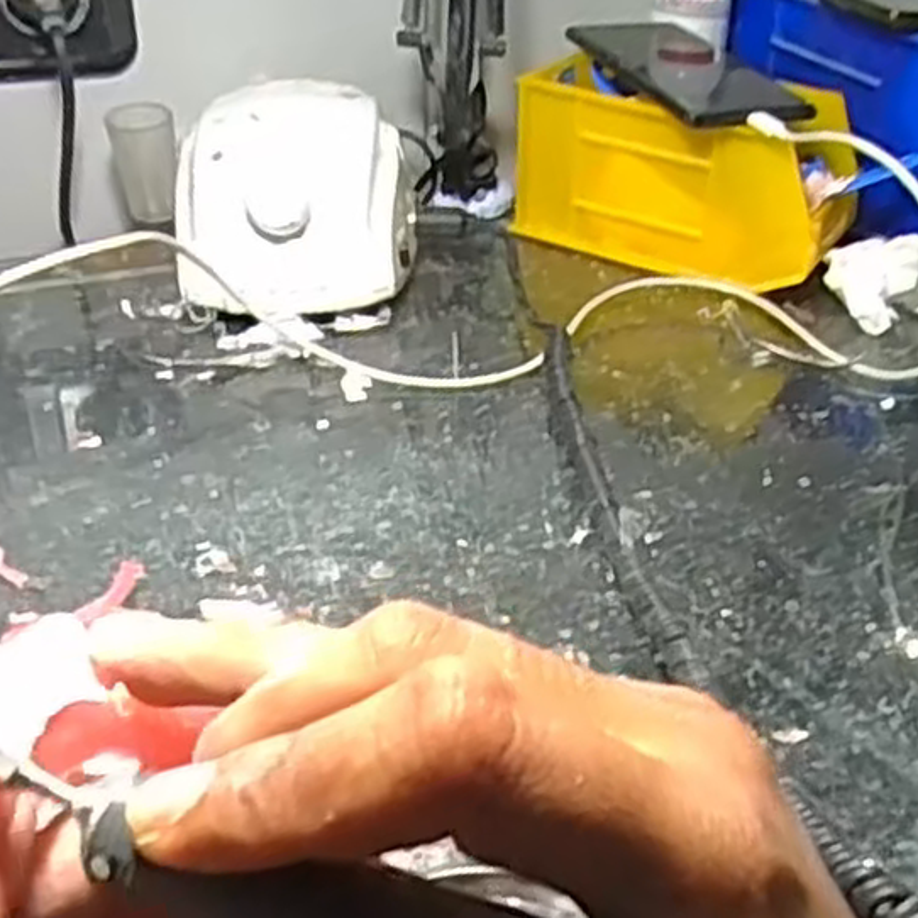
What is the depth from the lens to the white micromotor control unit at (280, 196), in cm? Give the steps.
Opposite edges: (175, 196), (415, 196)
Actual span across the view ~ 11.6 cm
Span in the image = 415 - 175 = 240 px
Focal length ~ 1170 px
Depth = focal length * actual span / span in the image = 1170 * 11.6 / 240 = 56.5 cm
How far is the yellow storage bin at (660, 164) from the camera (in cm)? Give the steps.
Opposite edges: (516, 126), (854, 218)
Actual span across the view ~ 19.0 cm
Span in the image = sqrt((854 - 516)**2 + (218 - 126)**2) = 350 px
Depth = focal length * actual span / span in the image = 1170 * 19.0 / 350 = 63.5 cm
